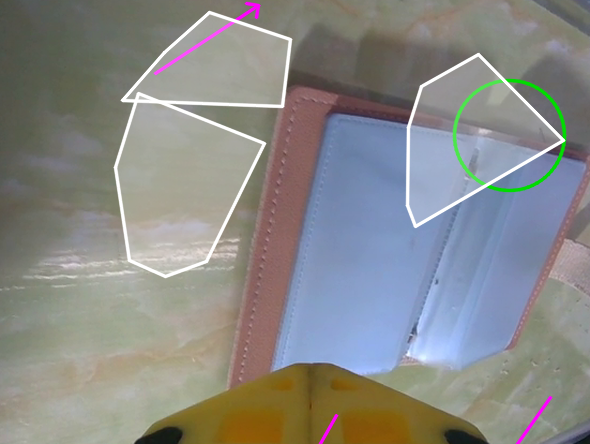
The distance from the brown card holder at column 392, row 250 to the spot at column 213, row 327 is 6.4 centimeters.
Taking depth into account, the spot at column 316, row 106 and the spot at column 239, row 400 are 7.8 centimeters apart.
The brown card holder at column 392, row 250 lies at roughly 14.2 centimeters from the camera.
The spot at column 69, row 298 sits 11.2 centimeters from the camera.
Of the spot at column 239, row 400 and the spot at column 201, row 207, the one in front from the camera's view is the spot at column 239, row 400.
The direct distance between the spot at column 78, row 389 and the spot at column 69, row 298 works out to 3.1 centimeters.
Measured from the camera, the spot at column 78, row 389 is 12.3 centimeters away.
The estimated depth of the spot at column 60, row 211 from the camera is 10.3 centimeters.
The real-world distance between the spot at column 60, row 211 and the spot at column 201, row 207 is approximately 3.4 centimeters.
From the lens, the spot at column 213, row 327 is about 13.5 centimeters away.
